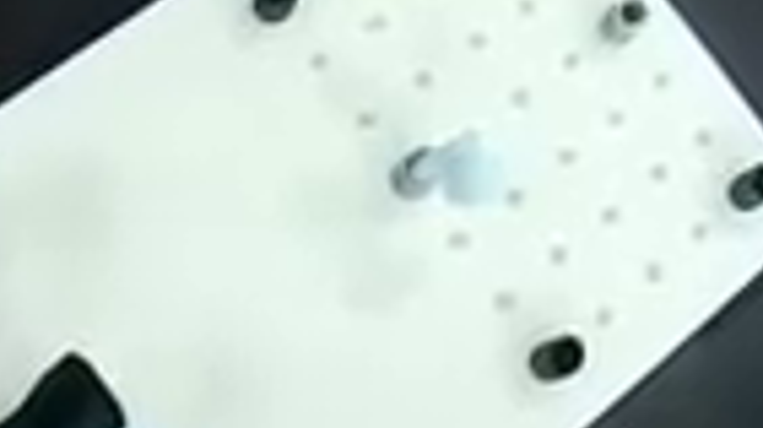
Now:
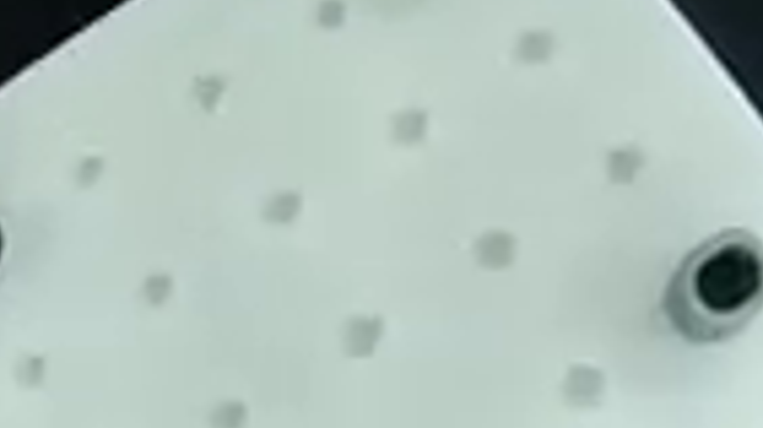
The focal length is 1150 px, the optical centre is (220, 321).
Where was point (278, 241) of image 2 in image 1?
[430, 1]
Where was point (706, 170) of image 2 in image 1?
out of view
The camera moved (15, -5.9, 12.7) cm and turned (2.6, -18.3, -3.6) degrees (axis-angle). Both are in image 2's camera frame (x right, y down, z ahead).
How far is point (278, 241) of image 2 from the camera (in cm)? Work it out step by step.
Same point in image 1: (430, 1)
Lens distortion: too large to triangulate
Depth by eye ≈ 14.8 cm
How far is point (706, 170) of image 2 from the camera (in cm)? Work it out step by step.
Same point in image 1: out of view, so can't triangulate
Depth by eye ≈ 13.6 cm
